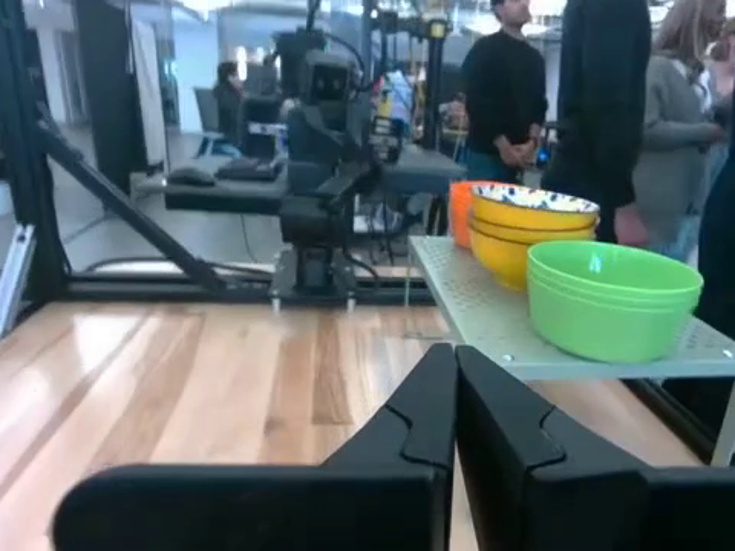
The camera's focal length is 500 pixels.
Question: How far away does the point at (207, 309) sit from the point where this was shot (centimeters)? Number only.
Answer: 71.4

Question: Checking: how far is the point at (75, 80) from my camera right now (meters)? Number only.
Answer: 3.300

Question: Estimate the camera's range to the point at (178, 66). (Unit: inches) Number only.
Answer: 143.0

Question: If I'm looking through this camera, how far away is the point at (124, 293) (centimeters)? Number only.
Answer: 72.6

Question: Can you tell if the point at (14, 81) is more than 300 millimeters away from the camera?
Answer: yes

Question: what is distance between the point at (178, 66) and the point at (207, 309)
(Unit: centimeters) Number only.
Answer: 347.0

